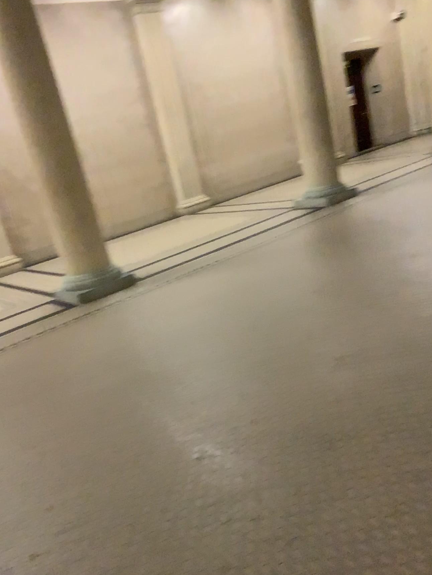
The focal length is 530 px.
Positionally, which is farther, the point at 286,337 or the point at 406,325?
the point at 286,337

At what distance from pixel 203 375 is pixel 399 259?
2.21 m

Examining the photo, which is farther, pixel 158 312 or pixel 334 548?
pixel 158 312

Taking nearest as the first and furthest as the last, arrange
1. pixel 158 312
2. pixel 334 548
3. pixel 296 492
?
pixel 334 548
pixel 296 492
pixel 158 312

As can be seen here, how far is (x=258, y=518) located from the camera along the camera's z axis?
6.64 ft

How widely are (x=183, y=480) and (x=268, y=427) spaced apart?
0.51 metres

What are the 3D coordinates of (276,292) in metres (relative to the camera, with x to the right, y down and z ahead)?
(0.52, 0.04, 4.56)

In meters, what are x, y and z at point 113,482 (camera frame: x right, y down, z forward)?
(-0.47, 0.90, 2.44)

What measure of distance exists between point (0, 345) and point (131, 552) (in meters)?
3.37

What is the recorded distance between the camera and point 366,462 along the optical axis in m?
2.19

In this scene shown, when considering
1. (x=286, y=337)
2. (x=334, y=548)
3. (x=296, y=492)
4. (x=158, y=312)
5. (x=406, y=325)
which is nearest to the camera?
(x=334, y=548)

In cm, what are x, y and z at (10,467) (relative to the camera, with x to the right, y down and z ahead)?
(-107, 94, 277)

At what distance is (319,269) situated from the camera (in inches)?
192

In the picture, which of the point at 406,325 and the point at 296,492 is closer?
the point at 296,492

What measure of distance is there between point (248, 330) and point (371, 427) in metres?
1.61

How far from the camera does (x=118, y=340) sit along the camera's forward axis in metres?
4.38

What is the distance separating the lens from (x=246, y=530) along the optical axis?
1978 millimetres

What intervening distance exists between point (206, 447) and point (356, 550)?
94cm

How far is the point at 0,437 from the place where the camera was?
3127 mm

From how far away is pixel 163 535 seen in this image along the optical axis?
6.70 feet

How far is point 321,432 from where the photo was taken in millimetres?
2460

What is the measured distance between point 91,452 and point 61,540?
2.03 ft

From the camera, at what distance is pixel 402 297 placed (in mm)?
3812
